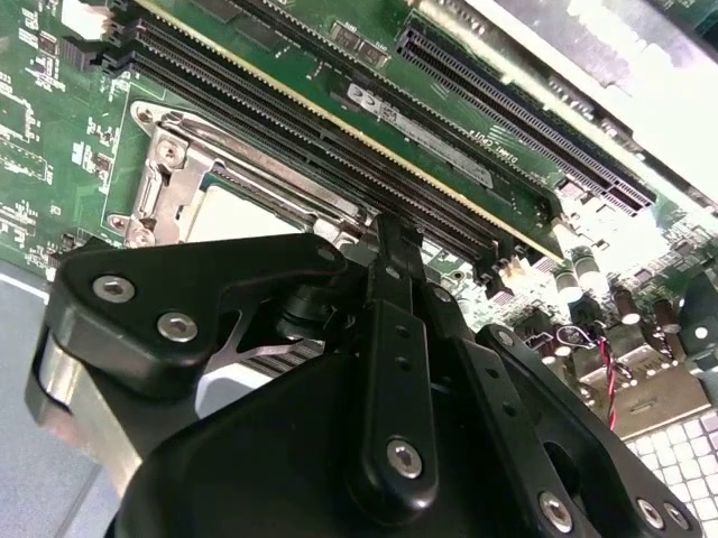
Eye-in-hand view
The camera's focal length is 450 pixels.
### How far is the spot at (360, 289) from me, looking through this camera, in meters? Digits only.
0.120

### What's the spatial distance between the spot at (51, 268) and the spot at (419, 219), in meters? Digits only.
0.178

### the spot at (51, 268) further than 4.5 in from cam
yes

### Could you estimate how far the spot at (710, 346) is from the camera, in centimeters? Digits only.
15.5

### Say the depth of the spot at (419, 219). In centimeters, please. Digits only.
15.4

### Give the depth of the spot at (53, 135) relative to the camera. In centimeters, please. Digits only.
15.8

